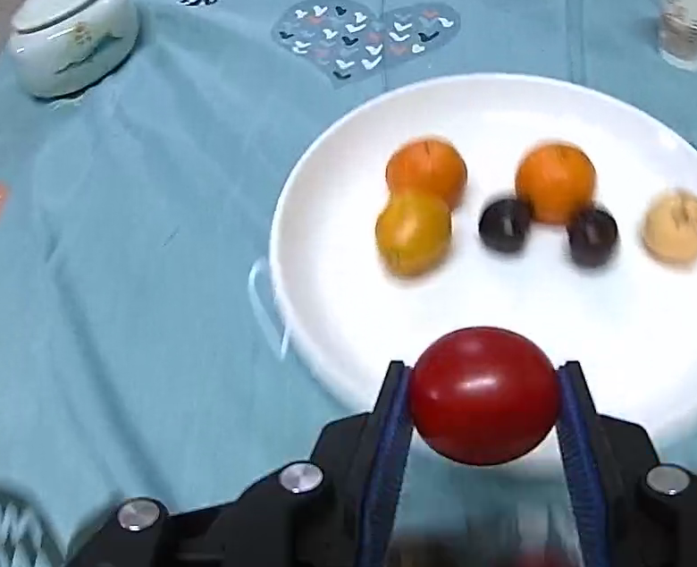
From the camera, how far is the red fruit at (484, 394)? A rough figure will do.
11 cm, roughly.
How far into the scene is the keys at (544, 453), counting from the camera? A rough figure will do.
I don't see the keys anywhere in the frame.
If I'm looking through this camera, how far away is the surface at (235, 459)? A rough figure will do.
Maybe 24 cm.
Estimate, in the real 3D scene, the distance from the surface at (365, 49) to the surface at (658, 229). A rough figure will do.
Close to 29 cm.
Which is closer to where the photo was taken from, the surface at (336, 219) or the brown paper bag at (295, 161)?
I can't find the brown paper bag in this picture.
